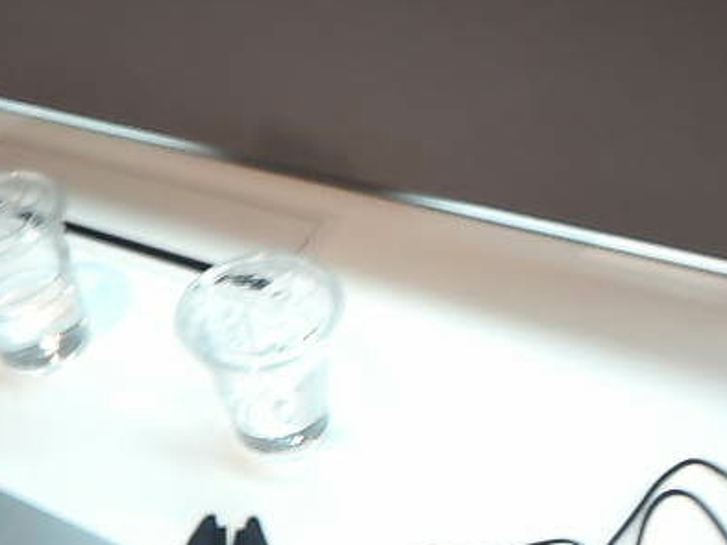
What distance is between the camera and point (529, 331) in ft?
1.93

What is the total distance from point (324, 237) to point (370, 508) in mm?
253

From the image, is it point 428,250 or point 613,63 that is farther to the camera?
point 428,250

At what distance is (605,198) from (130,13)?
40.7cm

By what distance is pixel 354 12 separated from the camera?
581mm

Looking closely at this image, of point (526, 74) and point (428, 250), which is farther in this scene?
point (428, 250)

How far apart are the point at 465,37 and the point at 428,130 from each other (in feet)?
0.29

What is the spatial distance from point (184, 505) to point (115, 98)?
0.43m

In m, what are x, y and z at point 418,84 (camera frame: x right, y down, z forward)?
(0.040, -0.136, 0.602)

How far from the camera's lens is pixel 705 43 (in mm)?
490

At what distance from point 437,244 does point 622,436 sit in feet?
0.70

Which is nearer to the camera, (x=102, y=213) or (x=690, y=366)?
(x=690, y=366)

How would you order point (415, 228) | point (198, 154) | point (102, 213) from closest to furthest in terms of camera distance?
point (415, 228) < point (102, 213) < point (198, 154)

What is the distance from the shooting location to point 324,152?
699 millimetres

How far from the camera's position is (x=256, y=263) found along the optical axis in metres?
0.50

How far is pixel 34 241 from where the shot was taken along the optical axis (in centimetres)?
52.4

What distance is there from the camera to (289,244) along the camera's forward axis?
2.226ft

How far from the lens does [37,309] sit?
0.56 m

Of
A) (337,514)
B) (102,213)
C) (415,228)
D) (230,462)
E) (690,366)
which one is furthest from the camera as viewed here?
(102,213)

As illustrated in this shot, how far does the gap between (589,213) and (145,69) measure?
39.5cm

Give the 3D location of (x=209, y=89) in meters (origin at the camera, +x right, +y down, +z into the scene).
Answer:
(-0.131, -0.156, 0.705)

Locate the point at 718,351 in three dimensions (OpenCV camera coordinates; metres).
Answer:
(0.228, 0.051, 0.563)

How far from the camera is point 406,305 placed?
0.61 m
